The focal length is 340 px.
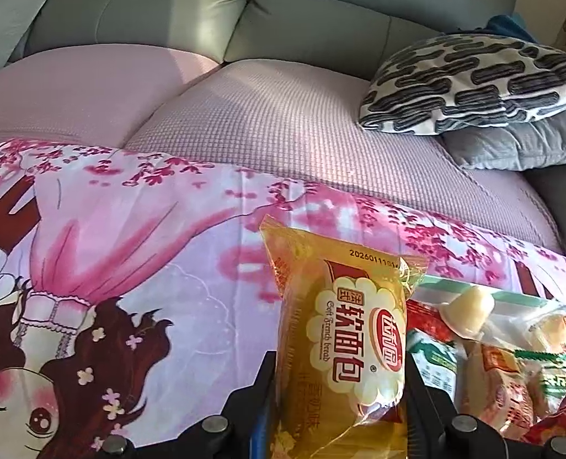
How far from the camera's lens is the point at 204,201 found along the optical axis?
32.6cm

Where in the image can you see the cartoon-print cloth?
(89, 281)

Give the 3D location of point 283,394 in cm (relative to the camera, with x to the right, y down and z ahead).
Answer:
(-0.1, 4.8, 9.2)

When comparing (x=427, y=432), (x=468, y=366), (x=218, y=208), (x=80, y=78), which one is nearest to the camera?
(x=427, y=432)

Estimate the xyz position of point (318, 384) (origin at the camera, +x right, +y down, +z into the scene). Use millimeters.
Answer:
(9, 42, 85)

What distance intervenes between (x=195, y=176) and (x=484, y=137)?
445 millimetres

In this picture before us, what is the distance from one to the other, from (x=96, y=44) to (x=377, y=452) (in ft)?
3.550

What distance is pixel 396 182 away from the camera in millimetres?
440

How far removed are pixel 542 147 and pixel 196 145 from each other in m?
0.555

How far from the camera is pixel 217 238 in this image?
0.296 metres

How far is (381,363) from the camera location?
89 mm

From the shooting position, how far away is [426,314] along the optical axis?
254mm

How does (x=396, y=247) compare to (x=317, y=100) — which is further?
(x=317, y=100)

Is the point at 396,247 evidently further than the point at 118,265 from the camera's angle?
Yes

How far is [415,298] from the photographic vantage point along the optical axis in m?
0.273

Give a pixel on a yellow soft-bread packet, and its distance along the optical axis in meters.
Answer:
(341, 370), 0.086 meters

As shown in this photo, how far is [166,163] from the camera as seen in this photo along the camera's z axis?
0.369m

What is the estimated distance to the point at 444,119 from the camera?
0.468m

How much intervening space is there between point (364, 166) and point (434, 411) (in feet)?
1.319
